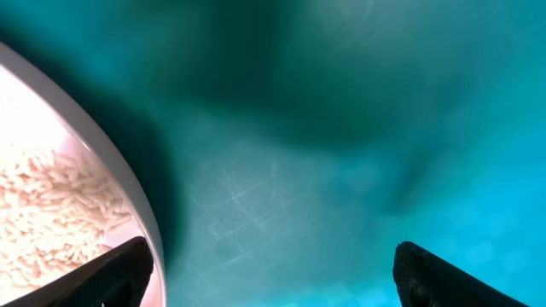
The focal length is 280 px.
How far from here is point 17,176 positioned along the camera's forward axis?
88 millimetres

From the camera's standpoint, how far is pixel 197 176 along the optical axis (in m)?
0.101

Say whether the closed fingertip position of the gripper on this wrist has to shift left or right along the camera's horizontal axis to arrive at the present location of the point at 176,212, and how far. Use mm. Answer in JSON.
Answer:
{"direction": "left", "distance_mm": 37}

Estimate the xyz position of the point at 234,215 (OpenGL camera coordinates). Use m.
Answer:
(-0.016, -0.024, -0.109)

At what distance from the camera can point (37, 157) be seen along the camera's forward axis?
0.088m

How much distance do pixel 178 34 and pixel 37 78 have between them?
4.3 centimetres

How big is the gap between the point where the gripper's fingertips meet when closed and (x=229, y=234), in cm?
2.5

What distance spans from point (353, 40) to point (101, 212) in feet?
0.336

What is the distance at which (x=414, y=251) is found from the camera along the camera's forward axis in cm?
8.3

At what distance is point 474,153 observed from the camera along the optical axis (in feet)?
0.319

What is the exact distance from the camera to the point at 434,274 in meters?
0.073

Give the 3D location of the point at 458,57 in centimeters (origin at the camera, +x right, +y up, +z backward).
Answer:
(5.6, 2.9, -8.3)

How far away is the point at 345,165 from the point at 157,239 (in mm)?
76

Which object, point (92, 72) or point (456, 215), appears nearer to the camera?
point (92, 72)

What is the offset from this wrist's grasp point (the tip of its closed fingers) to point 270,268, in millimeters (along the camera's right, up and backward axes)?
(-1, -16, -27)

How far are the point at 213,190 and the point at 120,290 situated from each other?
42mm

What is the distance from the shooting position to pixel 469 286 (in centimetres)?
6.3

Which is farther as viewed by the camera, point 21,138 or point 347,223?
point 347,223

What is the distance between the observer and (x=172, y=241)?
0.377ft

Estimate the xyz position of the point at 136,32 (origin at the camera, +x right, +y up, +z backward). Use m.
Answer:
(-0.040, 0.035, -0.079)

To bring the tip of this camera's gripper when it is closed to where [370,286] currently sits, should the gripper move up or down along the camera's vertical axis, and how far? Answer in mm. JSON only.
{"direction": "down", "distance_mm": 27}

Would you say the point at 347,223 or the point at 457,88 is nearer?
the point at 457,88

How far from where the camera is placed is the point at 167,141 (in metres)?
0.095

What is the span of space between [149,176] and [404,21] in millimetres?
97

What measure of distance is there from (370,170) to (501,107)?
0.151ft
